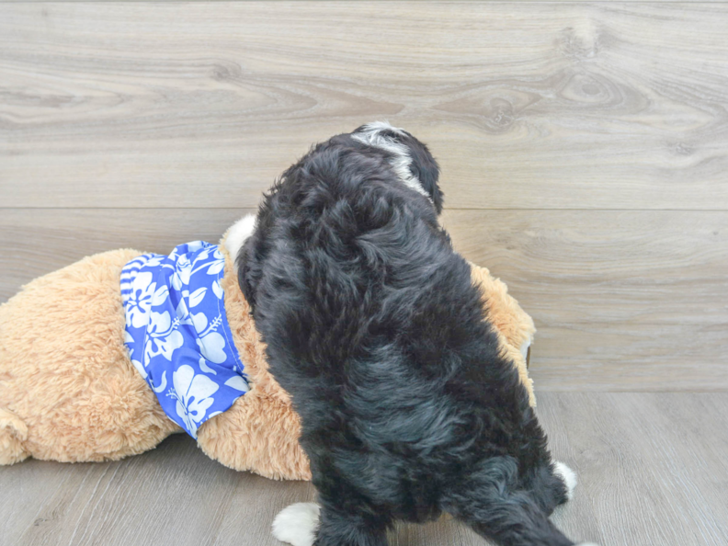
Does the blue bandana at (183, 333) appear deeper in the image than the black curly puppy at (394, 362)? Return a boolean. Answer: true
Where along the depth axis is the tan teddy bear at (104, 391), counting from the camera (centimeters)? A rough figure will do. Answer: 72 centimeters
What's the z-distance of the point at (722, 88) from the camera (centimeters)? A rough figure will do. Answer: 80 centimeters
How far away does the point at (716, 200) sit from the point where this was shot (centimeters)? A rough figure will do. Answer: 83 centimeters
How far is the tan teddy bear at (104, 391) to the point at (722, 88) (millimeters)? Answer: 604 millimeters
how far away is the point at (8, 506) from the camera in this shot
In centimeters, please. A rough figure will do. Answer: 69 centimeters
